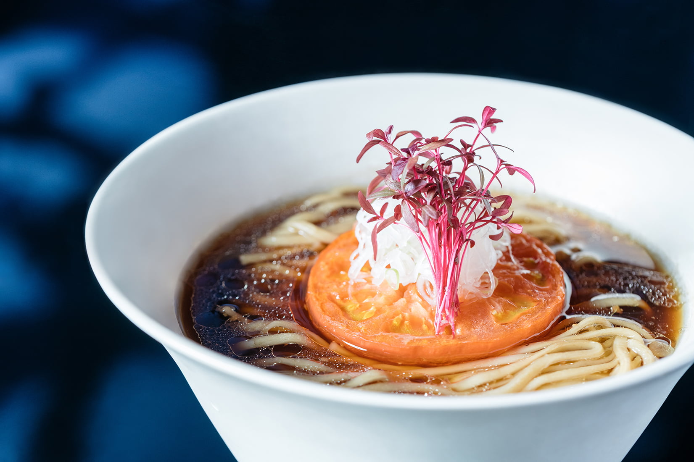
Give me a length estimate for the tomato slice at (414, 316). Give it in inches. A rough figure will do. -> 3 in
